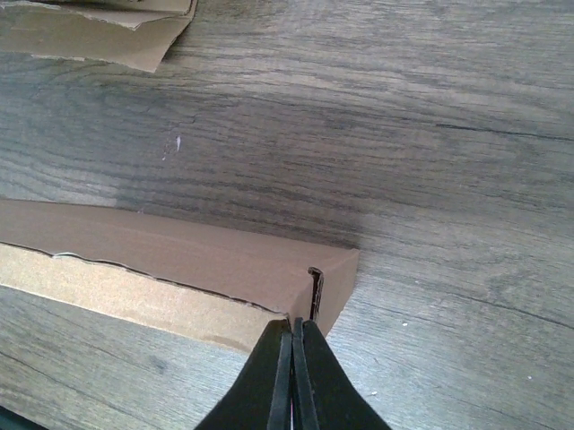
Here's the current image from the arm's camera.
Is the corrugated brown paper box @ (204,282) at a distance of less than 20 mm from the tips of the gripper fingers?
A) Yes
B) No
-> B)
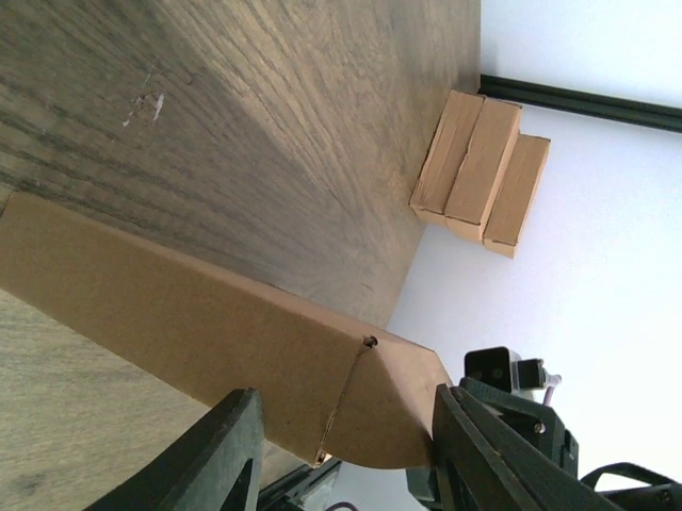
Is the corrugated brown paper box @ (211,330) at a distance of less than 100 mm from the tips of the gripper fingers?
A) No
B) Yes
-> B)
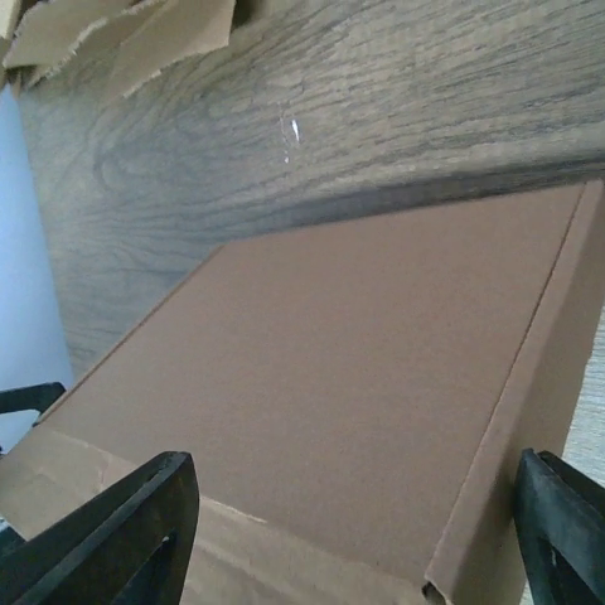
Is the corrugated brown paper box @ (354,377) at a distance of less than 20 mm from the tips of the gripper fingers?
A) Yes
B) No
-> B)
